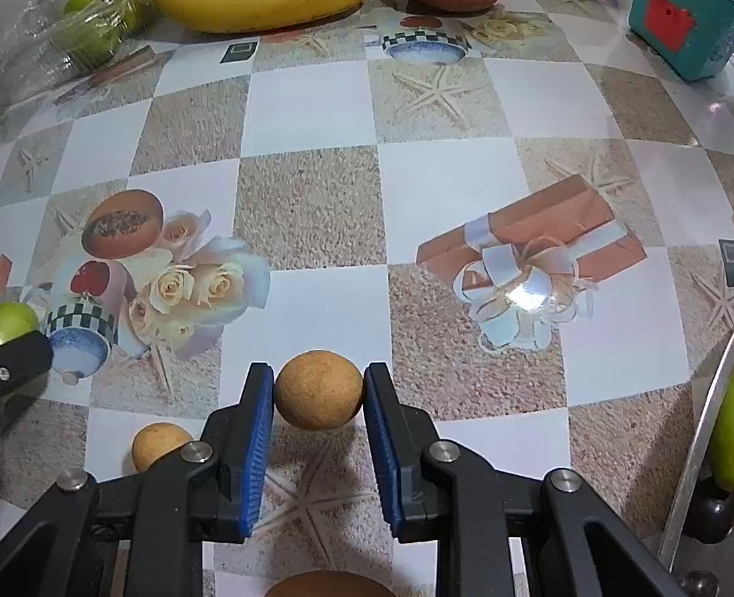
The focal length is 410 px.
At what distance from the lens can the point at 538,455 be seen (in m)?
0.134

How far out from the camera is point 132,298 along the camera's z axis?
16.4cm

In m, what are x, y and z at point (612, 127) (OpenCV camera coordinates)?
(0.135, -0.087, 0.177)

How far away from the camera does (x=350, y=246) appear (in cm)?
16.6

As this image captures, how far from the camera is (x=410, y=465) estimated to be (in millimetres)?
79

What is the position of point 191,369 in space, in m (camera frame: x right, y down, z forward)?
(-0.070, 0.030, 0.153)

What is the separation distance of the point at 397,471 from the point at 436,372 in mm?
72

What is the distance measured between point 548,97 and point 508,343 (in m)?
0.136

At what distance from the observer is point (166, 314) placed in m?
0.160

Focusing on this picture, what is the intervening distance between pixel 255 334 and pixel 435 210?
8.9cm

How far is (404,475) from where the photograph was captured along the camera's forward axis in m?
0.077

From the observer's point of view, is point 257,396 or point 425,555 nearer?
point 257,396

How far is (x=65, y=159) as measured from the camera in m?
0.198

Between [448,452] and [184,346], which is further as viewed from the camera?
[184,346]

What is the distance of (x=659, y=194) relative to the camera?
0.162 m

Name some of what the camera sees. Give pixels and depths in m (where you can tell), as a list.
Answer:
- steel bowl (715, 412)
- teal box (688, 5)
- small round tan fruit (319, 389): 0.111 m

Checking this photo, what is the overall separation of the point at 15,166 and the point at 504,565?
1.117 feet

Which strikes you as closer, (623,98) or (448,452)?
(448,452)
